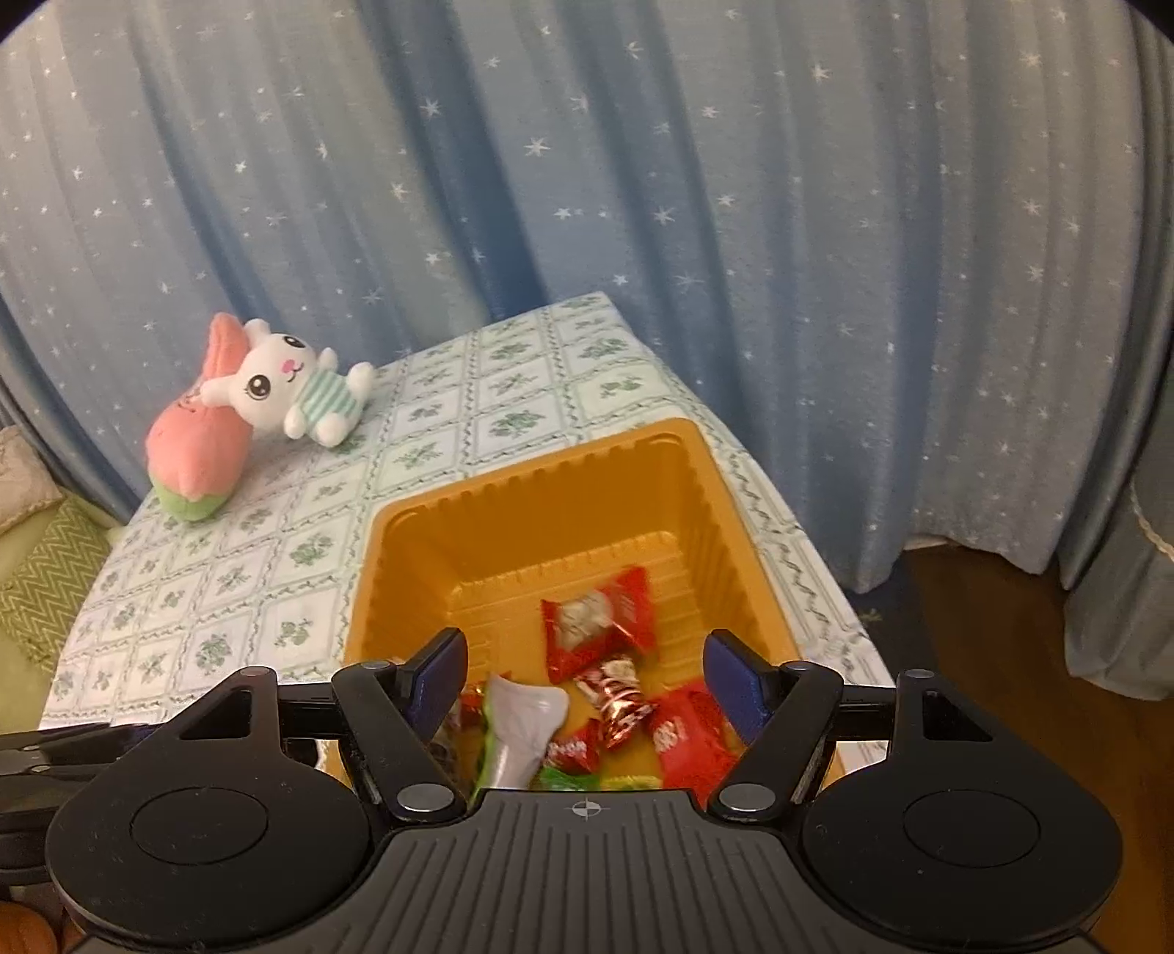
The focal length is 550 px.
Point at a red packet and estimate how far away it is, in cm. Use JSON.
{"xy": [609, 621], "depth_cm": 27.8}
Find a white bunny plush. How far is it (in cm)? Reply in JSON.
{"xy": [291, 389], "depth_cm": 53.2}
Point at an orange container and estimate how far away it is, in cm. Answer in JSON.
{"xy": [470, 555], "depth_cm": 36.1}
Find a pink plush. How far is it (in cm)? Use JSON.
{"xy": [197, 448], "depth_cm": 48.9}
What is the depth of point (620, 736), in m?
0.25
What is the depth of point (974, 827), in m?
0.04
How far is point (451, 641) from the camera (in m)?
0.12
